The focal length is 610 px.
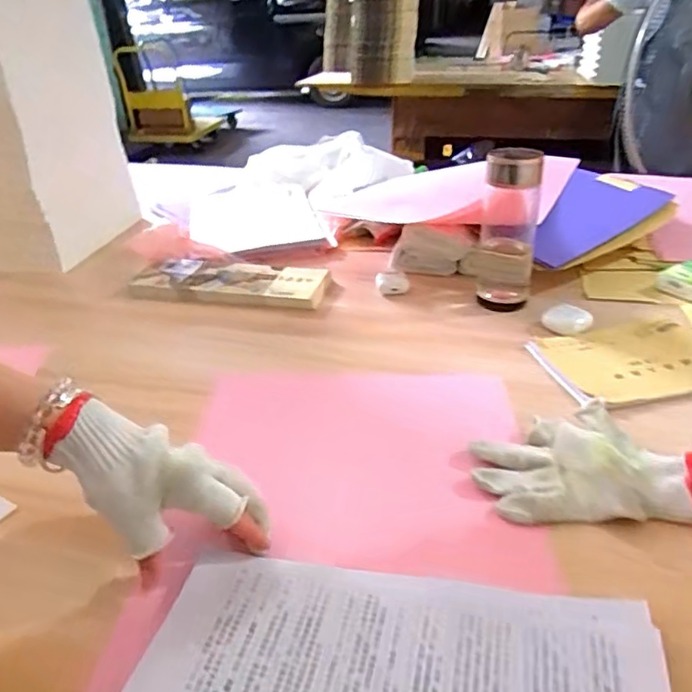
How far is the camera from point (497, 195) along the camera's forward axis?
0.730 metres

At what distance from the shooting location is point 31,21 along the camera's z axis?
1.045 metres

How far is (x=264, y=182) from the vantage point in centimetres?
126.0

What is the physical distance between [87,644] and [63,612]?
0.038 meters

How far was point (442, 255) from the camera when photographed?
0.844m

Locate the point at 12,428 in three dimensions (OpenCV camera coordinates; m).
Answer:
(-0.208, 0.051, 0.386)

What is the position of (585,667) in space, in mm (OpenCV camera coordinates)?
(139, 186, 350)

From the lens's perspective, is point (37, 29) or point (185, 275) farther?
point (37, 29)

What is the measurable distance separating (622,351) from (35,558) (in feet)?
1.931

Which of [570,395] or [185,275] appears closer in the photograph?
[570,395]

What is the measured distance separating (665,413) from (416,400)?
240 millimetres

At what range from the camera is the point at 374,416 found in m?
0.611

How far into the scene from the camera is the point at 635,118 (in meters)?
2.229

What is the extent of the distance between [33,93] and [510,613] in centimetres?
114.1

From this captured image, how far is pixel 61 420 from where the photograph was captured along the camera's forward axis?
39.4cm

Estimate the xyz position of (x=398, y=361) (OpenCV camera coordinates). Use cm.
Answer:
(6.1, 1.7, 68.6)

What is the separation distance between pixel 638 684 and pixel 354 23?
275.1cm

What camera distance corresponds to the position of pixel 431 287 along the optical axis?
84.9cm

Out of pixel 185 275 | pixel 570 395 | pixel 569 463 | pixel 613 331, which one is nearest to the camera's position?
pixel 569 463

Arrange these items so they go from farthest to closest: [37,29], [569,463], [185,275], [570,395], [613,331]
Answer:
1. [37,29]
2. [185,275]
3. [613,331]
4. [570,395]
5. [569,463]

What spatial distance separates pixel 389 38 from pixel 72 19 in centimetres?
168.4

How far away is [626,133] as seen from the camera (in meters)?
2.344
